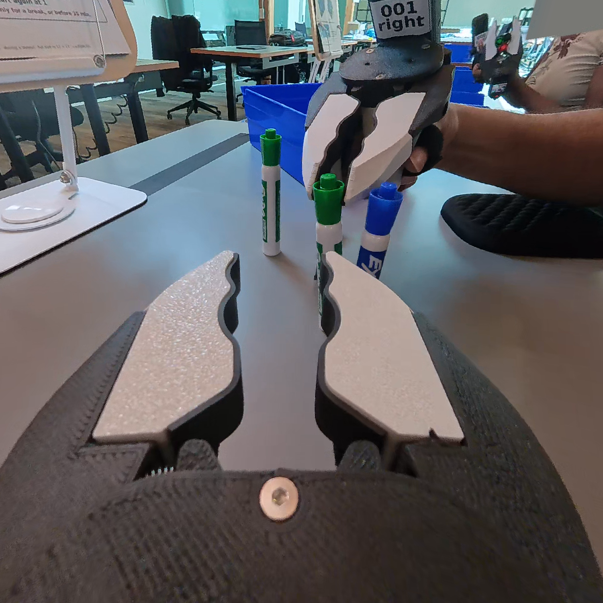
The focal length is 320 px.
1. If I'm looking through this camera, how far away is the tabletop @ [480, 330]? No need to be exact.
27 centimeters
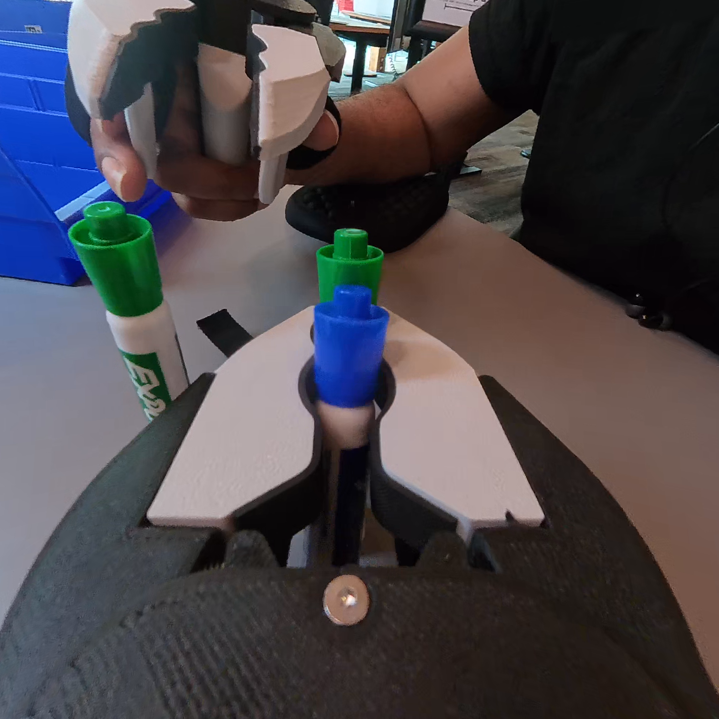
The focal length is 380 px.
2. If I'm looking through this camera, how far away is the upright blue-capped marker @ [349, 355]? No need to be exact.
9 centimeters
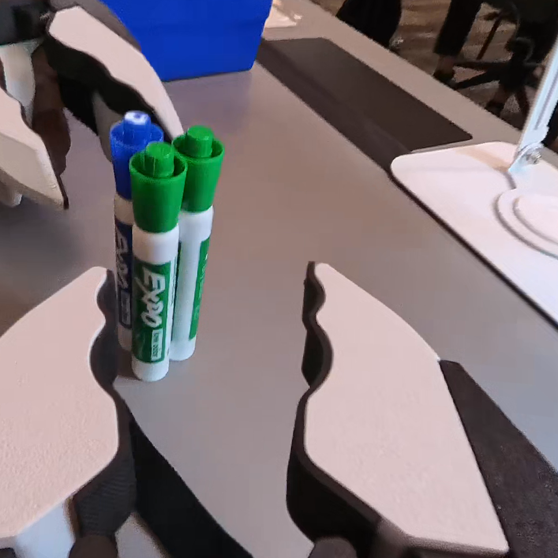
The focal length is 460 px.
3. If I'm looking through this camera, how far away is the markers @ [159, 261]? No need to be exact.
16 centimeters
